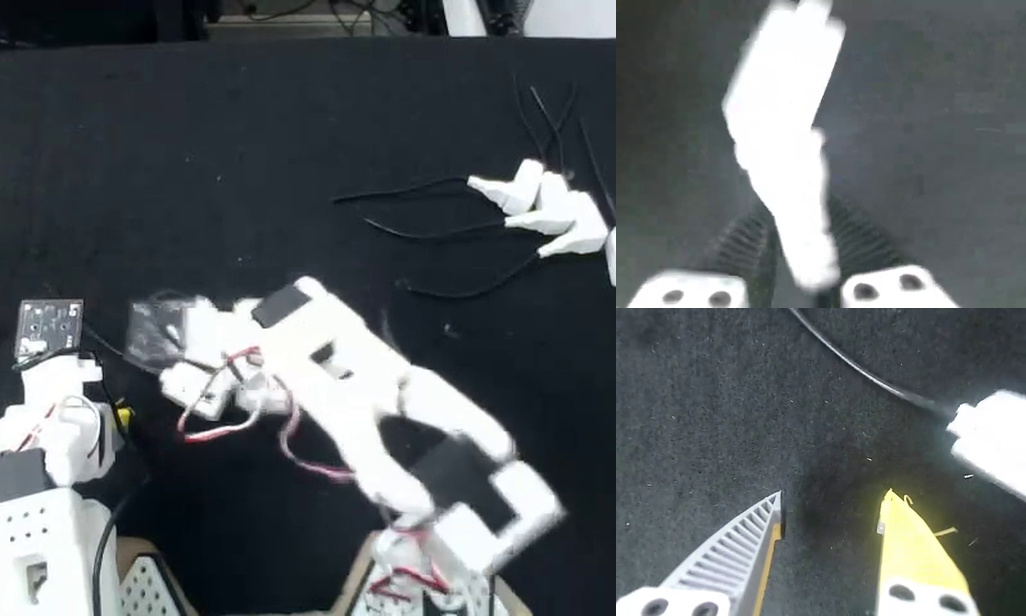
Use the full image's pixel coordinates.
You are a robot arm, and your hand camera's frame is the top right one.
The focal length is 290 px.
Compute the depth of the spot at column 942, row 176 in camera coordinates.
approximately 14 centimeters
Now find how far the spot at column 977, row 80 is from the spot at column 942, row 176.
approximately 5 centimeters
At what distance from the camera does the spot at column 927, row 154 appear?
approximately 13 centimeters
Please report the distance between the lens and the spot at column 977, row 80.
approximately 12 centimeters
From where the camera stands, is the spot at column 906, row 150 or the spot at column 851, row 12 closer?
the spot at column 851, row 12
